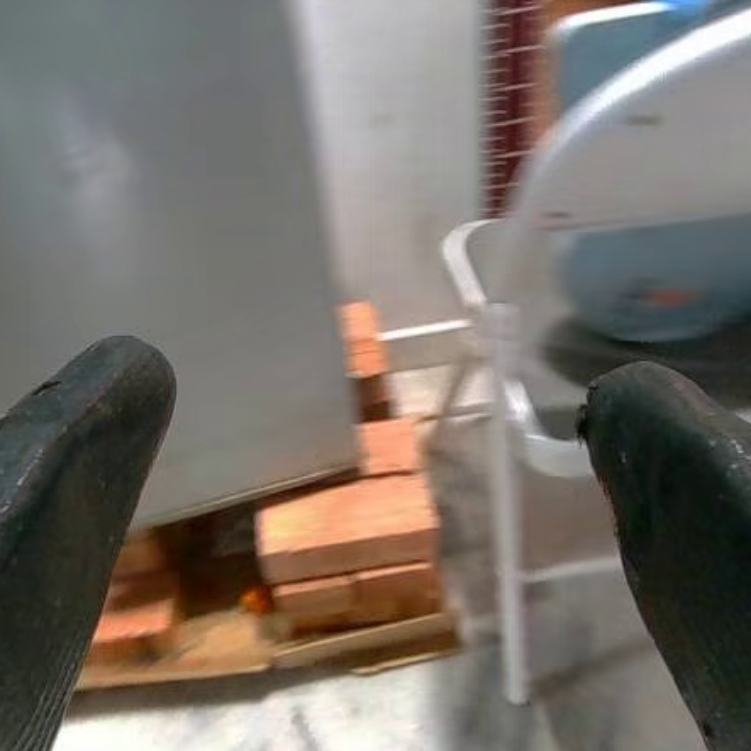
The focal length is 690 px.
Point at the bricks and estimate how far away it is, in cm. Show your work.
Pixel: (343, 548)
Opposite edges: (257, 542), (432, 513)
Apparent size = sqrt((432 - 257)**2 + (542 - 513)**2) = 177 px
Real size ~ 21.1 cm
Depth = focal length * real size / apparent size = 690 * 21.1 / 177 = 82.3 cm
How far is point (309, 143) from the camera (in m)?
0.574
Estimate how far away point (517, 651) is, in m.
0.771
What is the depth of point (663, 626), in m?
0.079
